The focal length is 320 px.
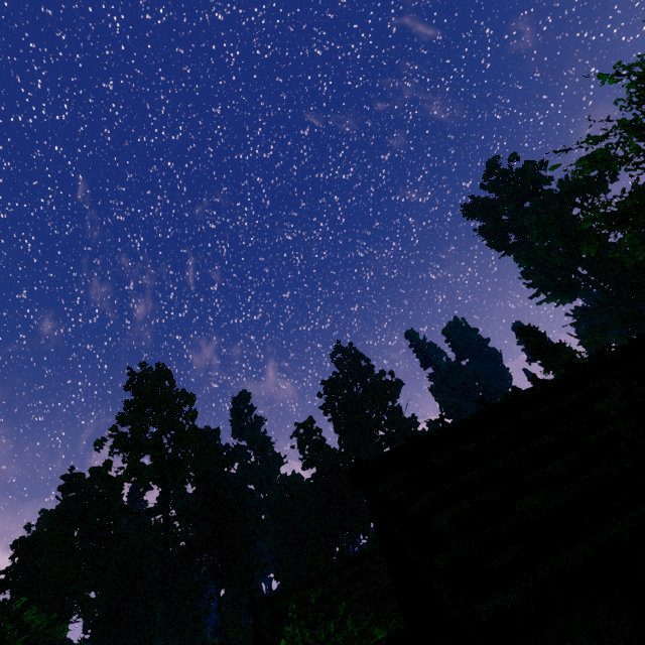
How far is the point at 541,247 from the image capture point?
220 feet

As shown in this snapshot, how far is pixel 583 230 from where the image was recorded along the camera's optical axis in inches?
2603

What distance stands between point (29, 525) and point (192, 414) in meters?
39.3

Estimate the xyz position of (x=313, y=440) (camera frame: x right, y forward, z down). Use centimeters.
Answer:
(-182, 6862, 2520)

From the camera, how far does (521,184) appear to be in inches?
2852

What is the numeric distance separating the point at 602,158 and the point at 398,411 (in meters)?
63.8

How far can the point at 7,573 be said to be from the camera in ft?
133

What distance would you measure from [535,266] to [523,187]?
60.2 feet

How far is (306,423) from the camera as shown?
7131 centimetres

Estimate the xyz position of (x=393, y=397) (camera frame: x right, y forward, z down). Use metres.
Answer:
(16.56, 75.19, 17.50)

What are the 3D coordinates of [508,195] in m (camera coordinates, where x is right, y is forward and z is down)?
(41.26, 71.56, -28.29)

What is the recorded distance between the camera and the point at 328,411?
230 feet

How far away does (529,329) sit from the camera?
45531 mm

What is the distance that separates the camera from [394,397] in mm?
73625

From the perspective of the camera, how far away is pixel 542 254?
2645 inches
